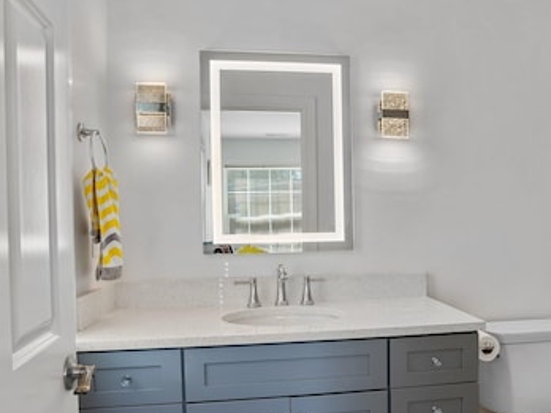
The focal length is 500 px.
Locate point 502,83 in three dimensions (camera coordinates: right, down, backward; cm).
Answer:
(106, -58, -225)

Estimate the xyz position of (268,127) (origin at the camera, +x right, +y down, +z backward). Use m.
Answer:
(-0.02, -0.34, -2.21)

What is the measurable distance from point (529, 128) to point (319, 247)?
3.76 feet

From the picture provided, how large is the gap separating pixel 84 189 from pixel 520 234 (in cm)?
184

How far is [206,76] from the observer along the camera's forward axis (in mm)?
2183

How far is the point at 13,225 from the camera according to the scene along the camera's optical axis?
85 centimetres

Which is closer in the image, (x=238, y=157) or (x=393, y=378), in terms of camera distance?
(x=393, y=378)

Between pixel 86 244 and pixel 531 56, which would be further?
pixel 531 56

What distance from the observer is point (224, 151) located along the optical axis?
2.19m

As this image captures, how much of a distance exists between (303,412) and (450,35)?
173 centimetres

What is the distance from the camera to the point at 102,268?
1860mm

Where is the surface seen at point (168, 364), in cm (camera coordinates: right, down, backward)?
(-32, 49, -162)

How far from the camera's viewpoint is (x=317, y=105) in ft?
7.23

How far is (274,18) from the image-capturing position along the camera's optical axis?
2.19m

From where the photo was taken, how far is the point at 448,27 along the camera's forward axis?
224cm

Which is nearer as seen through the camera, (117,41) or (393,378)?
(393,378)

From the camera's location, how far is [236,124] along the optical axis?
2.20m

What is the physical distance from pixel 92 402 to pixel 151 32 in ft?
4.63

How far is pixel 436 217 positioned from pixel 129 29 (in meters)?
1.50

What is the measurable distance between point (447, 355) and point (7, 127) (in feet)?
4.68

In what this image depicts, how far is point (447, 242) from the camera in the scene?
220 cm
